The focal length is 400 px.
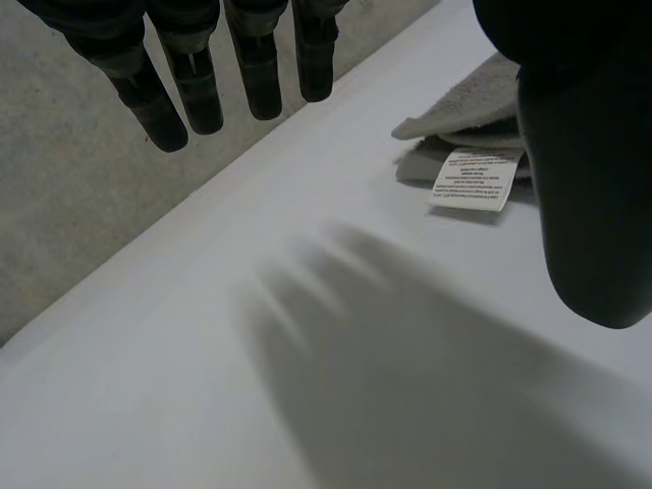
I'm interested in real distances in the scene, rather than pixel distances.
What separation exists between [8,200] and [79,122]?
0.454ft

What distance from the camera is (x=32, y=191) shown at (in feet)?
1.750

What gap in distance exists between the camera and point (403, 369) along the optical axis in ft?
0.516

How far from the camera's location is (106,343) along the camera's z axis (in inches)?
13.20

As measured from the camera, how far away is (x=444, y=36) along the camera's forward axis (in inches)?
20.43

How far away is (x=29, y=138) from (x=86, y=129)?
0.067 meters

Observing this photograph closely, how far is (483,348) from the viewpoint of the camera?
147 mm

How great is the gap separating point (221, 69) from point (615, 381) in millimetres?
616

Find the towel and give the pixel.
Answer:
(469, 108)

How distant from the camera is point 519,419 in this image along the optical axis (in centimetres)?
12.3

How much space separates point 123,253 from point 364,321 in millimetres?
489

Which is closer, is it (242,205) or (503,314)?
(503,314)

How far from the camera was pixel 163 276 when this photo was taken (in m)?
0.390

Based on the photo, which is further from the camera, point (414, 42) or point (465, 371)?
point (414, 42)

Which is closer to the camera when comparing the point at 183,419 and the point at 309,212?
the point at 183,419

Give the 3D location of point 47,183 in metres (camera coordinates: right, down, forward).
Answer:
(-0.380, -0.087, 0.539)

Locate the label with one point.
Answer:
[473, 178]

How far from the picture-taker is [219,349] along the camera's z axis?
9.26 inches

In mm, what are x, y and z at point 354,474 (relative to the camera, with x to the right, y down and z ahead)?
(9, 77, 135)
